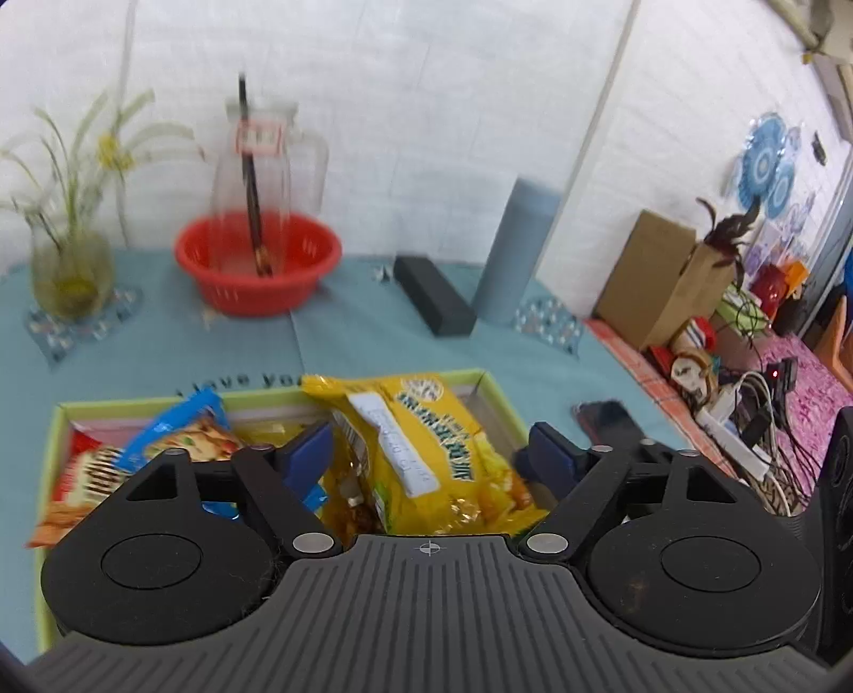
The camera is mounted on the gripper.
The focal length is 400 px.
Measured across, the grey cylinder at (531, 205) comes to six centimetres.
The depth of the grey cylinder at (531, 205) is forty-three centimetres.
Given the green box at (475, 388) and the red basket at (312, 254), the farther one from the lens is the red basket.
